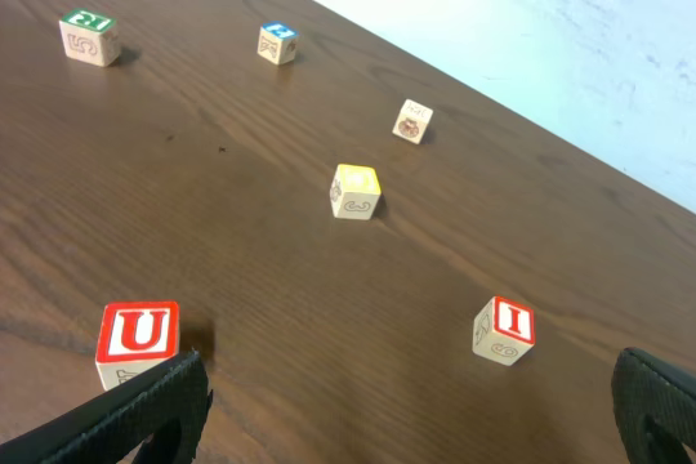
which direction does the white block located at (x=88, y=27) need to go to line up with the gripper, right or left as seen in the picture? right
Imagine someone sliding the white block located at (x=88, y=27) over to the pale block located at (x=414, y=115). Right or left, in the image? right
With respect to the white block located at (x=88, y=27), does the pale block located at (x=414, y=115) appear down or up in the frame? down
